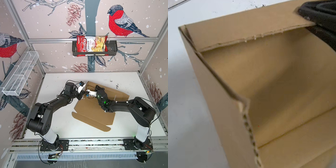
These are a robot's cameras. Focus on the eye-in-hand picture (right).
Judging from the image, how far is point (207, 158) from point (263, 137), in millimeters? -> 77 millimeters
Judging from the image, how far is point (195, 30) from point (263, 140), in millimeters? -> 159 millimeters
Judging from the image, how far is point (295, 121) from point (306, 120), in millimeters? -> 23 millimeters
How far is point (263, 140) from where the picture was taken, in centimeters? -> 21.9 centimeters
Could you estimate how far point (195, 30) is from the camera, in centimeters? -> 11.5 centimeters
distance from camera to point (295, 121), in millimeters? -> 225 millimeters
